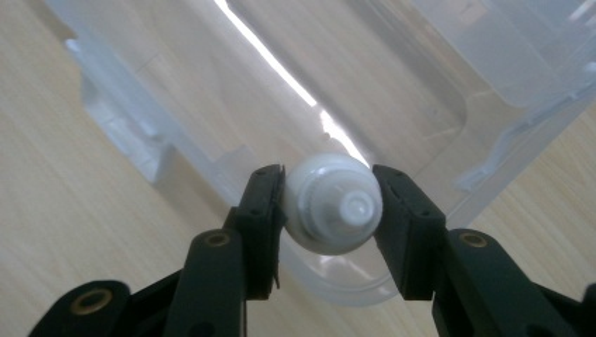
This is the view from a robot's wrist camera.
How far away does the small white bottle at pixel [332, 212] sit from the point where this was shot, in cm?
7.8 centimetres.
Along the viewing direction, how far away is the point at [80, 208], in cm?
23.5 centimetres.
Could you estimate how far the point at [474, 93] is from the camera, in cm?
25.6 centimetres.
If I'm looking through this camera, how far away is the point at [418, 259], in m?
0.075 metres.
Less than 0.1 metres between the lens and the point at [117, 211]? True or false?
False.
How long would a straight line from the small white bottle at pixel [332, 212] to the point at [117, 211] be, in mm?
218 millimetres.
